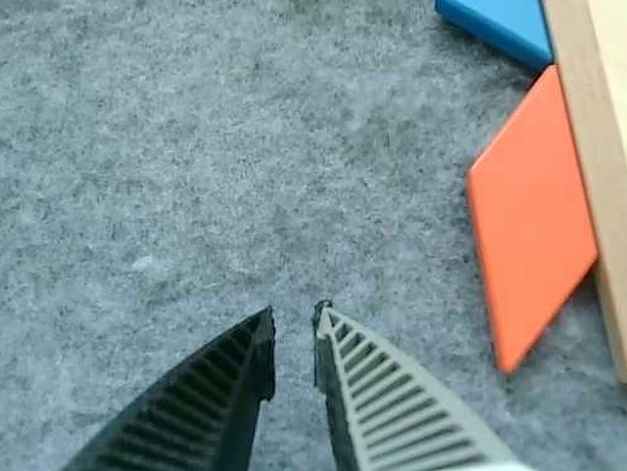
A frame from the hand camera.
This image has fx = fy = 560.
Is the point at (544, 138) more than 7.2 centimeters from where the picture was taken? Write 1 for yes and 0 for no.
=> 1
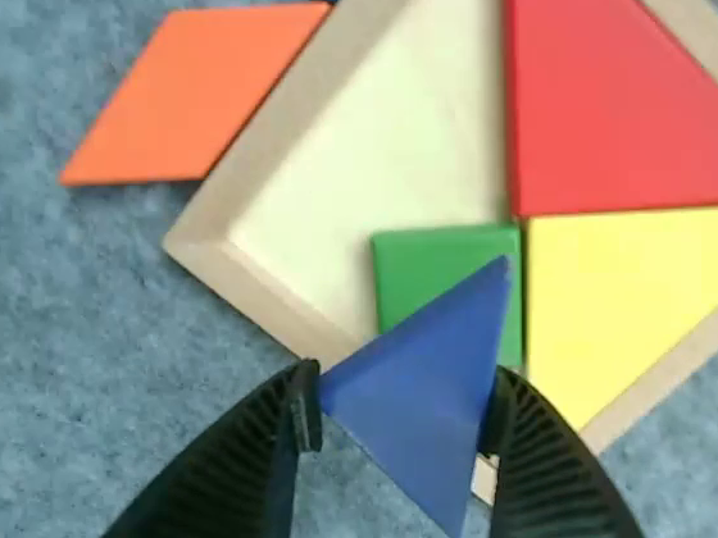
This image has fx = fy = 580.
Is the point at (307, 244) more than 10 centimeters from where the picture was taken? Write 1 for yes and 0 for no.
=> 1
